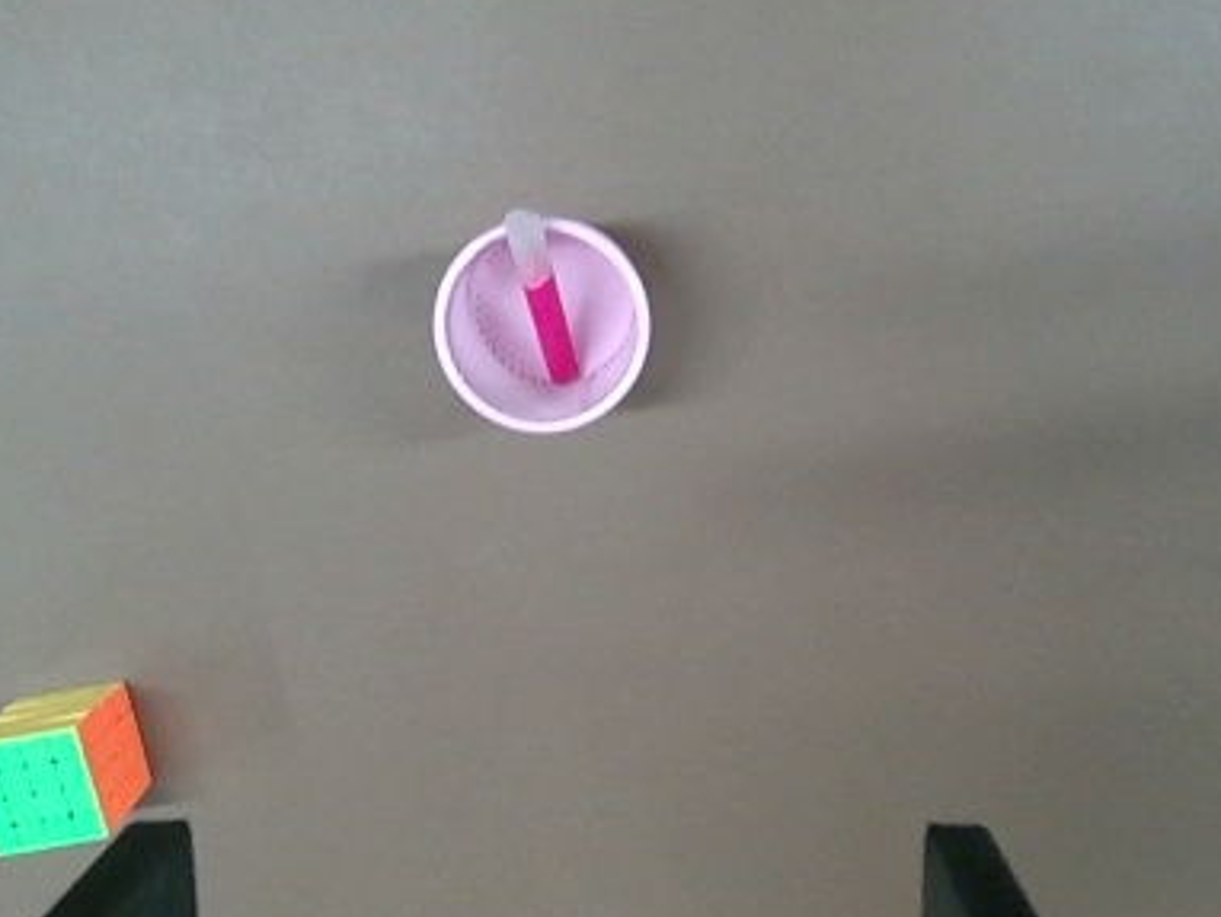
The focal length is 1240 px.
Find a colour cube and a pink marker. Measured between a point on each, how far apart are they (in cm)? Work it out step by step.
Colour cube: at (59, 771), depth ~ 59.7 cm
Pink marker: at (525, 228), depth ~ 49.8 cm
Gap across the image ~ 34.1 cm
Depth gap = 59.7 - 49.8 = 9.9 cm
Distance = sqrt(gap across the image**2 + depth gap**2) = sqrt(34.1**2 + 9.9**2) = 35.5 cm
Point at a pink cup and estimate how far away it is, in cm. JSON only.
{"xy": [484, 330], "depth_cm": 60.1}
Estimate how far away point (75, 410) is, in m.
0.619
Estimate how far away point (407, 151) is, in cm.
59.5
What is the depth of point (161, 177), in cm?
59.7
